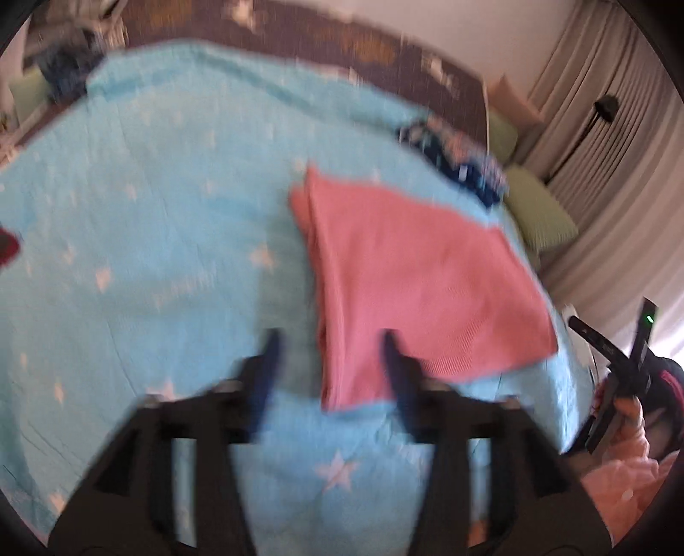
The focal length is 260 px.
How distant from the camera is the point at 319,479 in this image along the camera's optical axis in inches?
4.85

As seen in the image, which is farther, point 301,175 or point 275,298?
point 301,175

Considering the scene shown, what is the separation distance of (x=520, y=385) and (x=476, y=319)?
112 millimetres

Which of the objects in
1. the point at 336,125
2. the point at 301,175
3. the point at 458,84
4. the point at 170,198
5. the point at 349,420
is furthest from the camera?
the point at 458,84

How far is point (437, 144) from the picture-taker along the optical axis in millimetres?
516

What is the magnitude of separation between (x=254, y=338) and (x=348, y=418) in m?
0.082

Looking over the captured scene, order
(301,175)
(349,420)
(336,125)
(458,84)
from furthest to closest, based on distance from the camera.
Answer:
(458,84) > (336,125) > (301,175) > (349,420)

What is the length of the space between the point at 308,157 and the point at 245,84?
1.748 feet

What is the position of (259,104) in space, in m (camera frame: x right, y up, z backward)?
(-0.151, 0.354, -0.456)

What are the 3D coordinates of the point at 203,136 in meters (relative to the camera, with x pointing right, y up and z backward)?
(-0.188, 0.200, -0.317)

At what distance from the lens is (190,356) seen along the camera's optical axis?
0.142 m

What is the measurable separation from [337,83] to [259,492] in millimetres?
967

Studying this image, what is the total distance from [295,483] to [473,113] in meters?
1.379

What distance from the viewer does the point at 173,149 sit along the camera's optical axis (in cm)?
28.6

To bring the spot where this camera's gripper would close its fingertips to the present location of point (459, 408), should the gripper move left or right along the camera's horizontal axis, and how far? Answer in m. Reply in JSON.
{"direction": "right", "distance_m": 0.039}

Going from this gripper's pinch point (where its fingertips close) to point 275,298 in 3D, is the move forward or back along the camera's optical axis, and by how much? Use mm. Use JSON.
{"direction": "forward", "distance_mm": 60}

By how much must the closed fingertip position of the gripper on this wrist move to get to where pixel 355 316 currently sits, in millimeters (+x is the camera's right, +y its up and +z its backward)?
(18, 3, -62)

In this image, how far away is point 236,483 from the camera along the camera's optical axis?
4.2cm

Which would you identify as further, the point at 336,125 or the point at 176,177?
the point at 336,125

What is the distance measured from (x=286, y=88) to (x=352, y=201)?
61.6 centimetres

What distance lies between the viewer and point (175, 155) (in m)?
0.275

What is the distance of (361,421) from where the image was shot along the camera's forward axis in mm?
159

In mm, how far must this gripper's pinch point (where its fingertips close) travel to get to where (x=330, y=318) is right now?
47

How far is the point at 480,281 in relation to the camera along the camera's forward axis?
0.287 m

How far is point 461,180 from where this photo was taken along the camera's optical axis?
19.87 inches

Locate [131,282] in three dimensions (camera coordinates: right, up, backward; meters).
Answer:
(-0.152, -0.007, -0.159)

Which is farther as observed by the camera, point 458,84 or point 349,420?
point 458,84
